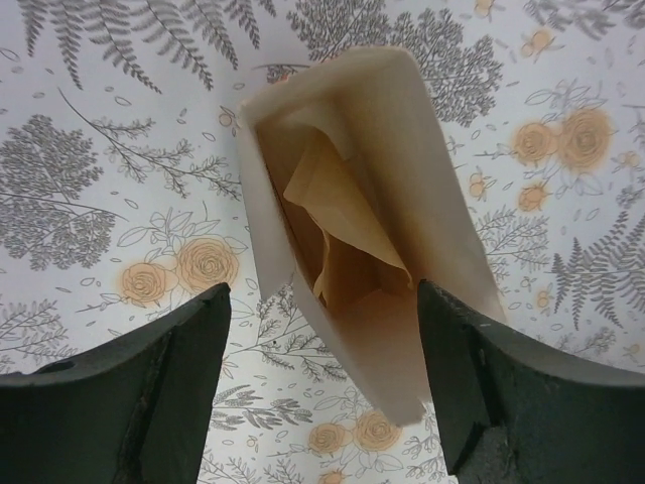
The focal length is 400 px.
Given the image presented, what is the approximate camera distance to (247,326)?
27.0 cm

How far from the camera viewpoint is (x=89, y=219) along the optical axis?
0.238 meters

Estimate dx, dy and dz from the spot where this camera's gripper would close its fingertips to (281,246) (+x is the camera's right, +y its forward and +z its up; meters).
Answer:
(-0.016, 0.001, 0.018)

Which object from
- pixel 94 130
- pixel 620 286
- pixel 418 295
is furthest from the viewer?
pixel 620 286

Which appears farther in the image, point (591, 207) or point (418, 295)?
point (591, 207)

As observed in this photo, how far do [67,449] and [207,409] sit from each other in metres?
0.065

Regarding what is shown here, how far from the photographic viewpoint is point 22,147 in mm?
223

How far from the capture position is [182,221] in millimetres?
247

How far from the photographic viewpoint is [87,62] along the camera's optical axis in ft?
0.722

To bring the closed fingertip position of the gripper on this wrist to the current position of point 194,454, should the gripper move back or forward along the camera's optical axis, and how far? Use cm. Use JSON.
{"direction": "back", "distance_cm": 4.0}

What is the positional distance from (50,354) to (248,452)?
15.0 centimetres

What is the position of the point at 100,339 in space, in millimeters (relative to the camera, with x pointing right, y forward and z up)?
(-148, 254, -62)

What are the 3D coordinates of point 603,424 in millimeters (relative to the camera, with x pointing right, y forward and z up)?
(37, 52, -24)

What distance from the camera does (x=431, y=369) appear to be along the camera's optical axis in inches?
5.14

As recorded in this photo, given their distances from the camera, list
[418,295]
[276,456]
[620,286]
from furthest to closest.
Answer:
1. [620,286]
2. [276,456]
3. [418,295]

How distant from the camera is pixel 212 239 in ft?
0.830

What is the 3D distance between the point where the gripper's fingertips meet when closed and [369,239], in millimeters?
33

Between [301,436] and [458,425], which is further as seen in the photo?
[301,436]

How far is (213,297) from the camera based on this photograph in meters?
0.129

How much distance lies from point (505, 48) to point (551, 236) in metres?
0.139

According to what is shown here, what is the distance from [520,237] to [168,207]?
24.7 centimetres

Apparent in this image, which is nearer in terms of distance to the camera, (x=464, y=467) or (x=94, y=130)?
(x=464, y=467)

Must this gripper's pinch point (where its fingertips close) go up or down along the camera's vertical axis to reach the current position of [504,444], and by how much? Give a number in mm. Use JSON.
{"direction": "down", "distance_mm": 21}

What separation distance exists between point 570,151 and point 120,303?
0.328m

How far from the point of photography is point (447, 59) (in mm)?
255

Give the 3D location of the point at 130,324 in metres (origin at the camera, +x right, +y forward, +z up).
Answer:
(-0.129, 0.255, -0.053)

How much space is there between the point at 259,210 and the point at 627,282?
32.4 cm
